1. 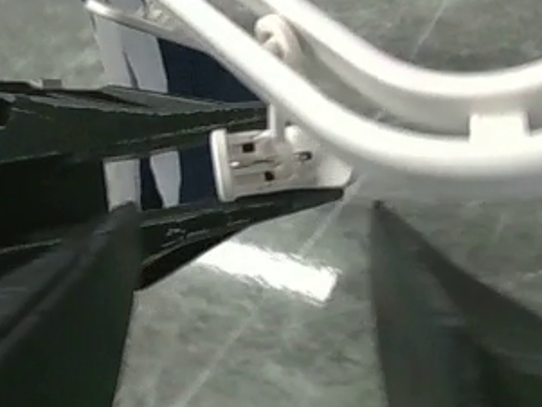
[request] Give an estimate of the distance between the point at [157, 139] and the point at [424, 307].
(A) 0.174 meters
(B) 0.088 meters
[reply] B
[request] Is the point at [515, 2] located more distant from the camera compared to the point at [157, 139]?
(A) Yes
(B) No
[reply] A
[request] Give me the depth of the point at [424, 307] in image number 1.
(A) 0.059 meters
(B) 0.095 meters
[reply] B
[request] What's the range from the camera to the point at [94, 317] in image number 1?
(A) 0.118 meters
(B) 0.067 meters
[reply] A
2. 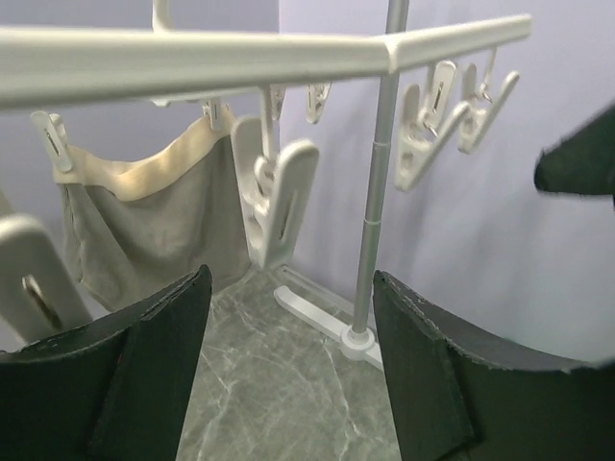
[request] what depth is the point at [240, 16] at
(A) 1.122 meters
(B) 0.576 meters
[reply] B
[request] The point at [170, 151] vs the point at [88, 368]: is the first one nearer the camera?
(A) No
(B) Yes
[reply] A
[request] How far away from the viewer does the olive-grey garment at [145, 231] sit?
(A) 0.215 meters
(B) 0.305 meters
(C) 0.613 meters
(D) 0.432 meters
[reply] D
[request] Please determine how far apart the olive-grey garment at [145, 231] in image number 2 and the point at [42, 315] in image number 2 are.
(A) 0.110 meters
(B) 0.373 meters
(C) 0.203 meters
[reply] B
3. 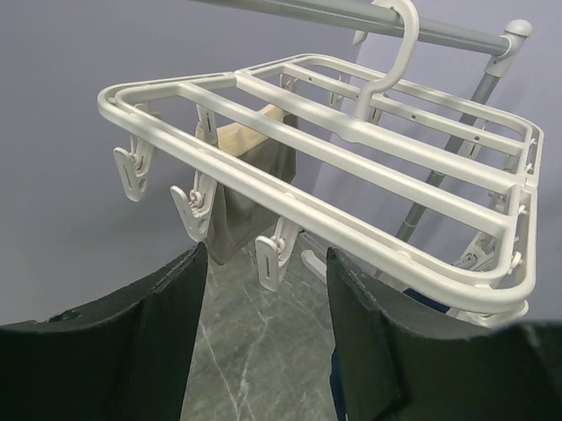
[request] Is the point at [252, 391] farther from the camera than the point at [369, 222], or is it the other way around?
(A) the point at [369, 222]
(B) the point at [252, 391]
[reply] A
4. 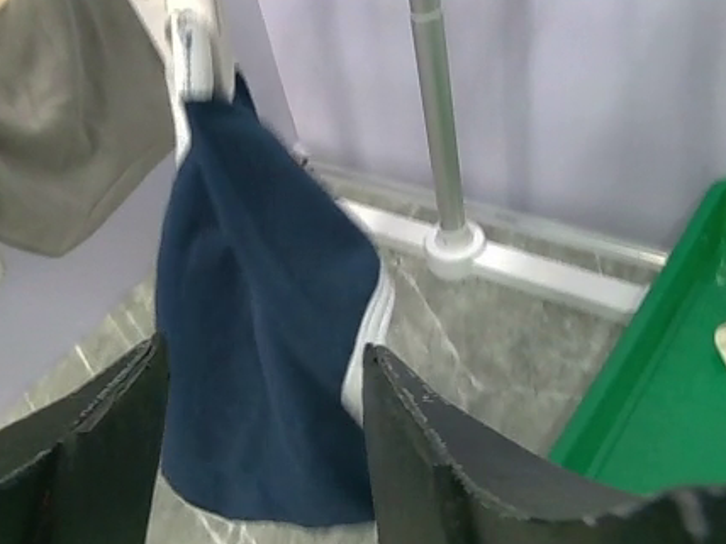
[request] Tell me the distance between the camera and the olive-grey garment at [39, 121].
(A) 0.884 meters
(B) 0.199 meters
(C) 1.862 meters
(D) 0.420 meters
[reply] D
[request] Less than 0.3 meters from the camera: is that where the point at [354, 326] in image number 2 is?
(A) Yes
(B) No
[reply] B
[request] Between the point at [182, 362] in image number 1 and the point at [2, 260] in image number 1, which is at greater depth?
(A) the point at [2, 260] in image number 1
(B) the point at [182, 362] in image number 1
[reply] B
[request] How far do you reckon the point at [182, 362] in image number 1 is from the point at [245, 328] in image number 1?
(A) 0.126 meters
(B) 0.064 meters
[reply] B
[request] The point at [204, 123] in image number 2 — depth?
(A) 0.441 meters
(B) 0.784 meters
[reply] A
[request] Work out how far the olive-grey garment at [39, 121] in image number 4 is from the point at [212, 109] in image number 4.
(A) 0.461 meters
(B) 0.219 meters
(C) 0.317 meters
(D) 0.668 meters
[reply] C
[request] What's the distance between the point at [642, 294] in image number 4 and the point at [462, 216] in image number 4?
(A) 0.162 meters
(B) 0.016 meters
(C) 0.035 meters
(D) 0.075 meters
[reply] A
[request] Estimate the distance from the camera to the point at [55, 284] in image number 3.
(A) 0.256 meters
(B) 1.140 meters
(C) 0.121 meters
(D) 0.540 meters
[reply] D
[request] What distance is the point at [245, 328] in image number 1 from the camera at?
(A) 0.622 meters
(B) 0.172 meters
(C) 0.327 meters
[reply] A
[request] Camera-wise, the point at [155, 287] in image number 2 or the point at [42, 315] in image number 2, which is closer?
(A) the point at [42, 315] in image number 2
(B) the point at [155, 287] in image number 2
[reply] A
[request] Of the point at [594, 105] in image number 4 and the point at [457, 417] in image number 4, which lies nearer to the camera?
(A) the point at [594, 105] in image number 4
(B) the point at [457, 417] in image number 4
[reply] B
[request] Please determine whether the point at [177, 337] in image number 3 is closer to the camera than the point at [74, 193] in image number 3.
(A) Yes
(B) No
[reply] A
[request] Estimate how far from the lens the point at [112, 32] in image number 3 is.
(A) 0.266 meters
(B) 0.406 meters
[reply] B
